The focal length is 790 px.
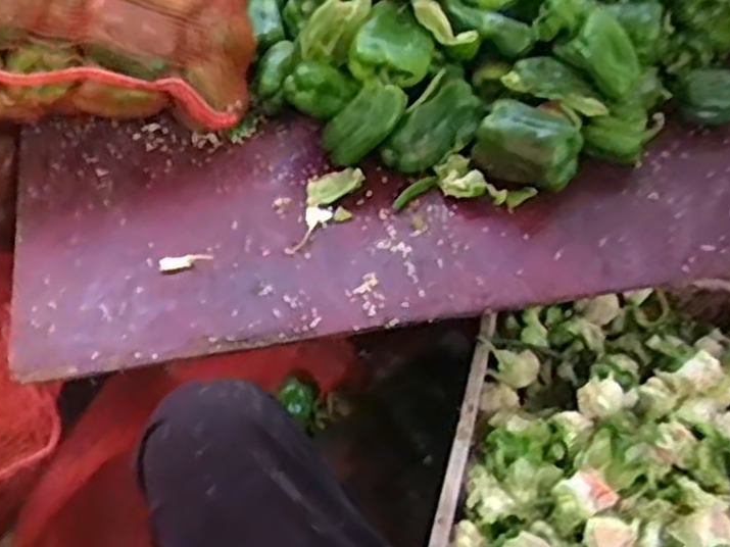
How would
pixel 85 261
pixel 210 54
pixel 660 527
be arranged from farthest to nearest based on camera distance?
pixel 210 54
pixel 85 261
pixel 660 527

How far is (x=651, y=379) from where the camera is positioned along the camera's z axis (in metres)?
0.863

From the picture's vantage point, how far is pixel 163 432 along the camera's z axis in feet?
1.901

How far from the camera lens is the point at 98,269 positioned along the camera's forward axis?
0.852 metres

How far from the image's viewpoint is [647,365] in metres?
0.903

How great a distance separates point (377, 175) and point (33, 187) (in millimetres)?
416

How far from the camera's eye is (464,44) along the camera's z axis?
1.019 meters

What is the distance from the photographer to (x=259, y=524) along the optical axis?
0.553 metres

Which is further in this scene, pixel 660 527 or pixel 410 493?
pixel 410 493

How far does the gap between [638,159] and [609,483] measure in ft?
1.434

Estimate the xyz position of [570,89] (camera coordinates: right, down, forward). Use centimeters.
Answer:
(24.9, -22.4, 97.3)

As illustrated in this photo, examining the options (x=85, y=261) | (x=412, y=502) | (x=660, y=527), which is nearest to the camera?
(x=660, y=527)

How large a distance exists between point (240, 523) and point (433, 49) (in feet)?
2.310

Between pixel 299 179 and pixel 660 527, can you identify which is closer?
pixel 660 527

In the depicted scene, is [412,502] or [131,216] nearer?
[131,216]

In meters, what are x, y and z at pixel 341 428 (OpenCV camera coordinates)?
(-0.034, 0.223, 1.140)

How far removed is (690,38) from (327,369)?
0.681 m

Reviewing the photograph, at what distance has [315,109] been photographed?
97.4cm

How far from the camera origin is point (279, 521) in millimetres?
557

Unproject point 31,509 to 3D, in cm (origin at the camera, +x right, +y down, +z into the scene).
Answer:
(-41.8, 29.6, 96.9)

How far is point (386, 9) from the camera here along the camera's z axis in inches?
39.68

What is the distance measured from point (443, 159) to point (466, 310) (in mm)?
222

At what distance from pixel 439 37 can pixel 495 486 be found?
22.58 inches
